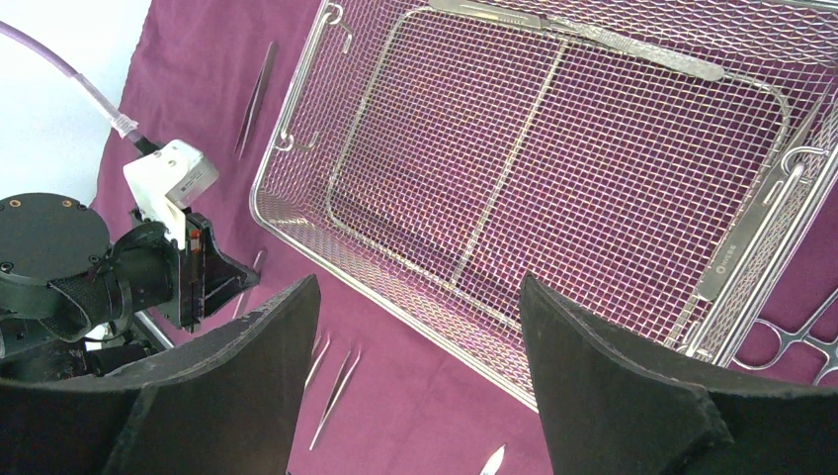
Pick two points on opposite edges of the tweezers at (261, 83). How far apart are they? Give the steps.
True size ≈ 12.6 cm
Opposite edges: (238, 152), (276, 43)
Apparent size = sqrt((276 - 238)^2 + (152 - 43)^2) = 115 px
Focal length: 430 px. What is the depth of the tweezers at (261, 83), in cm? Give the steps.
Distance from the camera = focal length * true size / apparent size = 430 * 12.6 / 115 = 47.1 cm
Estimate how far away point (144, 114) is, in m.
0.569
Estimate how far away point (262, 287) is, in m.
0.447
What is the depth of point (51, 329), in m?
0.275
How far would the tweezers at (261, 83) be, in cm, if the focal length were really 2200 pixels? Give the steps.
Distance from the camera = focal length * true size / apparent size = 2200 * 12.6 / 115 = 241.0 cm
